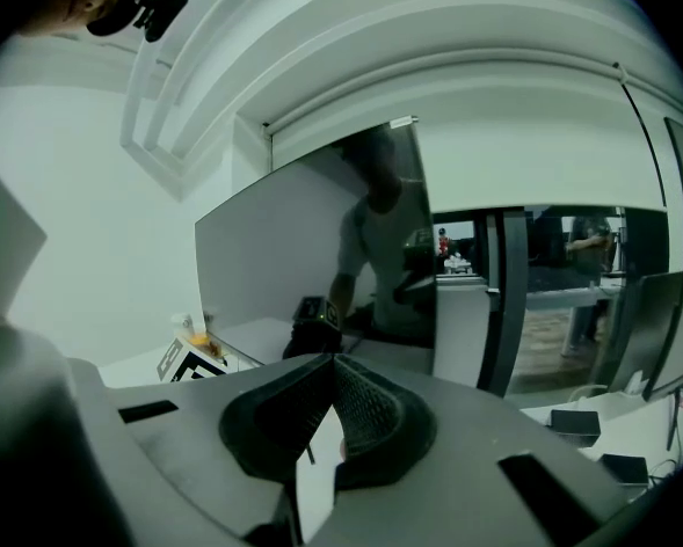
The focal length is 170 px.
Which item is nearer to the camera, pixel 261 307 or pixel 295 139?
pixel 261 307

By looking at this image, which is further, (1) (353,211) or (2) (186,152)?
(2) (186,152)

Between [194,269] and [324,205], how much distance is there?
123.2cm

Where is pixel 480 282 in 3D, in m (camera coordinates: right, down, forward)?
(0.471, 0.031, 0.510)

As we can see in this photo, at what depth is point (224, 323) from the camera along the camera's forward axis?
38.1 cm

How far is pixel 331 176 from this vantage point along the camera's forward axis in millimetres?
195

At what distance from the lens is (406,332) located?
175 mm

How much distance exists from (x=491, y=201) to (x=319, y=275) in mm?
533

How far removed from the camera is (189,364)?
14.4cm

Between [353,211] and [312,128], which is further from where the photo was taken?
[312,128]

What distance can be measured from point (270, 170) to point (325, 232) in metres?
0.801

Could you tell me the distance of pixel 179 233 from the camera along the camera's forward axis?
98.6cm

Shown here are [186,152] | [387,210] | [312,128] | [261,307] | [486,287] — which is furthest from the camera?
[186,152]

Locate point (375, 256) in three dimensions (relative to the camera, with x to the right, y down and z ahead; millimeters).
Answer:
(35, -18, 181)

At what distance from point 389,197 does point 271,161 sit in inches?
34.26

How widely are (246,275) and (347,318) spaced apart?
0.214 metres

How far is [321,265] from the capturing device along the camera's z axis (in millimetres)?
215

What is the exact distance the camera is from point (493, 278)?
0.467 m

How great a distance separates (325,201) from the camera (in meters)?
0.202

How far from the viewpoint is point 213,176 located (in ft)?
2.330

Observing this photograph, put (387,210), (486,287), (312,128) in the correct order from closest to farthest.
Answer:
(387,210) < (486,287) < (312,128)

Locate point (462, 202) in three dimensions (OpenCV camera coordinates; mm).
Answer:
(354, -206, 437)

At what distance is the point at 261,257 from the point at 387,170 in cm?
22.7
